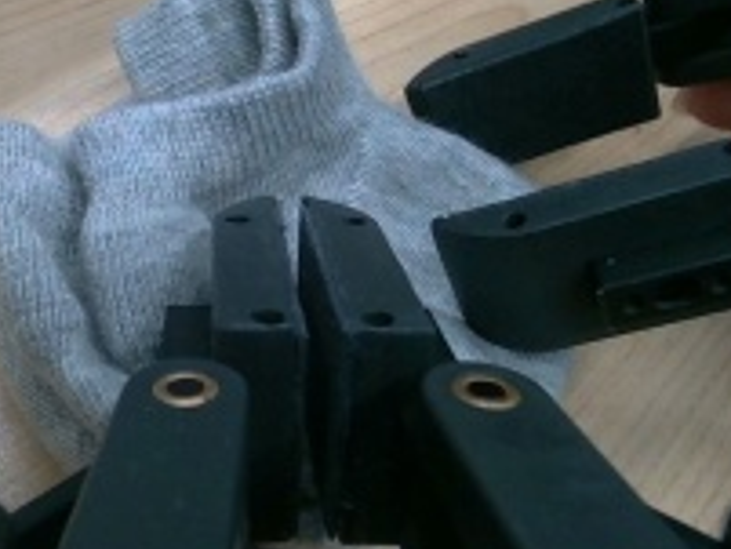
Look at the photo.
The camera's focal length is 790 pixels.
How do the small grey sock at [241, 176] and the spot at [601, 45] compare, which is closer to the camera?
The small grey sock at [241, 176].
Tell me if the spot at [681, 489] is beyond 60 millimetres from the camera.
Yep.
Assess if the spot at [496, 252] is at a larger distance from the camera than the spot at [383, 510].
Yep.
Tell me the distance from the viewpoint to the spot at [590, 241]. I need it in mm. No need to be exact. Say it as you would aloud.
One hundred two millimetres.
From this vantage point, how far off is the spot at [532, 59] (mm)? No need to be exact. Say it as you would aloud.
One hundred thirty-eight millimetres.
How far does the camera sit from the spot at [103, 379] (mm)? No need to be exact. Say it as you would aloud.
Eighty millimetres.
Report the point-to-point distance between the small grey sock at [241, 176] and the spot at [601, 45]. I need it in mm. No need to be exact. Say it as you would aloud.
Seventy-two millimetres.
